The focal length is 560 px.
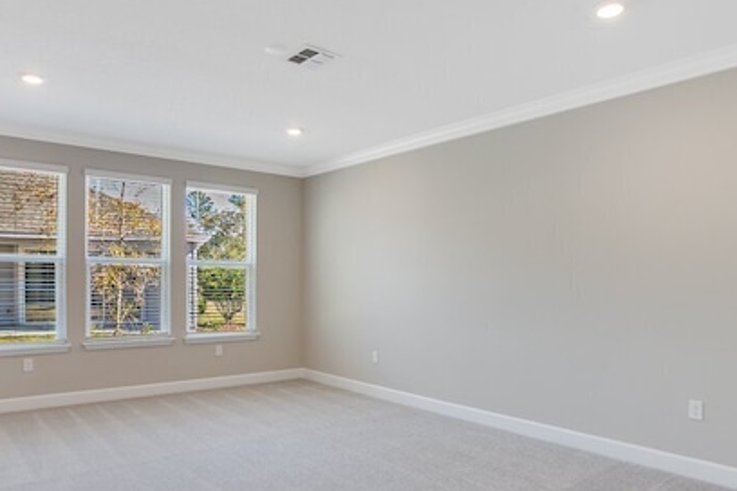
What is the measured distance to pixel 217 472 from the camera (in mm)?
3427

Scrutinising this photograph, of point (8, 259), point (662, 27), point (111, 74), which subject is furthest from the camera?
point (8, 259)

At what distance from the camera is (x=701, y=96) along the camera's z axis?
3.49m

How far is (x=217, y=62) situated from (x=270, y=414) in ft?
9.84

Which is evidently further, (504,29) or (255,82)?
(255,82)

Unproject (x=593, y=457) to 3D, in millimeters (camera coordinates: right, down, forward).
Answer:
(1533, 1455, 3789)

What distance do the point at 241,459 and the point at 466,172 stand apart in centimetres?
295

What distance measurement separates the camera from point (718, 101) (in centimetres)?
342

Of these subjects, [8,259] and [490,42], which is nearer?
[490,42]

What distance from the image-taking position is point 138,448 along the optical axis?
387 cm

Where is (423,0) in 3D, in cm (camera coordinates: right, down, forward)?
(26, -118, 276)

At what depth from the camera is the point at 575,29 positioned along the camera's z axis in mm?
3080

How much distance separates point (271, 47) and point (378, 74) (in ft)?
2.49

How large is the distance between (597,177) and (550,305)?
0.99 metres

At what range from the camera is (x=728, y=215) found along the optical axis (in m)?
3.35

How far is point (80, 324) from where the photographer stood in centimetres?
522

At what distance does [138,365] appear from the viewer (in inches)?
218

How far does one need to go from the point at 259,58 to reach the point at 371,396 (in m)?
3.58

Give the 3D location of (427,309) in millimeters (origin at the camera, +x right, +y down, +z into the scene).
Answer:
(541, 604, 5195)

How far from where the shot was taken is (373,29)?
3.07m

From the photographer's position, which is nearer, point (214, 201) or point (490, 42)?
point (490, 42)

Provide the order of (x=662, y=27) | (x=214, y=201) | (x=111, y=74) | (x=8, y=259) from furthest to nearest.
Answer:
(x=214, y=201) → (x=8, y=259) → (x=111, y=74) → (x=662, y=27)

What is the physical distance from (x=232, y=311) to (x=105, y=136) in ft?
7.38
